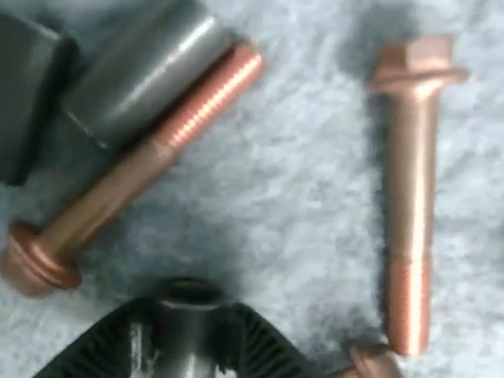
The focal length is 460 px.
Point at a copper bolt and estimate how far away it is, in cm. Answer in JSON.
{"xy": [414, 67], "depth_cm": 9.8}
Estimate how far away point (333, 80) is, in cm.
10.9
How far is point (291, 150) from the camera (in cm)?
11.4
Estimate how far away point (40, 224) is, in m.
0.120
